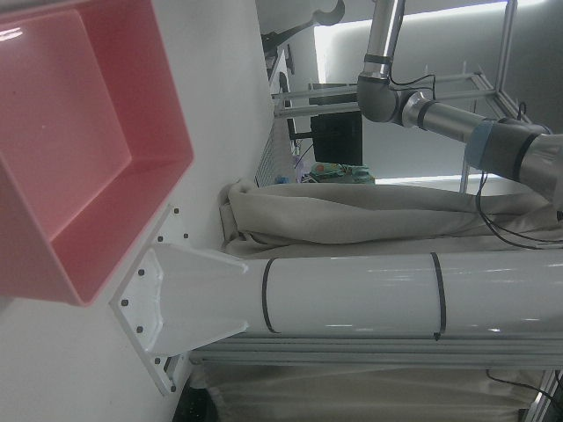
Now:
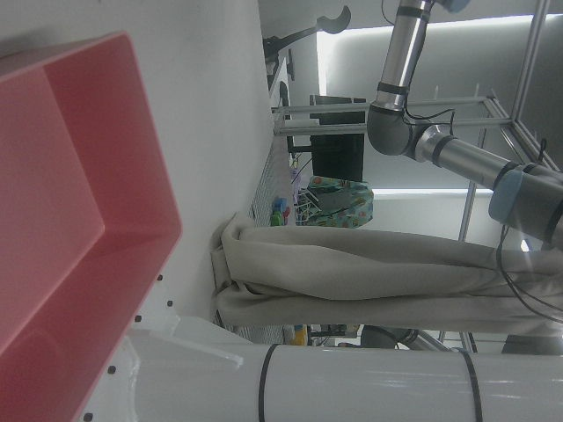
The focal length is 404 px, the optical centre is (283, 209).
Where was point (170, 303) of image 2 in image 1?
[186, 236]
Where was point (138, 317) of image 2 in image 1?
[160, 238]
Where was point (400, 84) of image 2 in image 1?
[384, 55]
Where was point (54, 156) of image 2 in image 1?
[92, 91]
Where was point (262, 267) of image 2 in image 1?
[265, 217]
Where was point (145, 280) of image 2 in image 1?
[167, 187]
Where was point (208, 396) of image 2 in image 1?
[221, 295]
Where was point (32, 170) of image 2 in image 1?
[77, 99]
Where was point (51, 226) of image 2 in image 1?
[92, 146]
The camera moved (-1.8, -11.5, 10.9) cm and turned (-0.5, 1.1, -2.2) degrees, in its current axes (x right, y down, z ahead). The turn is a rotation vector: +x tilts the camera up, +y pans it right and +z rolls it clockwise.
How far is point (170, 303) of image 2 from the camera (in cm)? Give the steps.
Same point in image 1: (186, 236)
Lens distortion: small
Without the rotation = (186, 236) rotated by (0.5, -1.1, 2.2) degrees = (177, 229)
Disparity in y = 229 − 303 = -74 px
Pixels from centre = 229 − 209 = 20 px
Depth = (focal length × move down − pixels from centre × move ahead) / disparity = (404 × (-11.5) − 20 × 10.9) / (-74) = (-4646 − 218) / (-74) = -4864 / (-74) = 65.7 cm
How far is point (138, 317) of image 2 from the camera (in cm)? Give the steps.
Same point in image 1: (160, 238)
Lens distortion: small
Without the rotation = (160, 238) rotated by (0.5, -1.1, 2.2) degrees = (151, 230)
Disparity in y = 230 − 317 = -87 px
Pixels from centre = 230 − 209 = 21 px
Depth = (focal length × move down − pixels from centre × move ahead) / disparity = (404 × (-11.5) − 21 × 10.9) / (-87) = (-4646 − 228.9) / (-87) = -4874.9 / (-87) = 56.0 cm
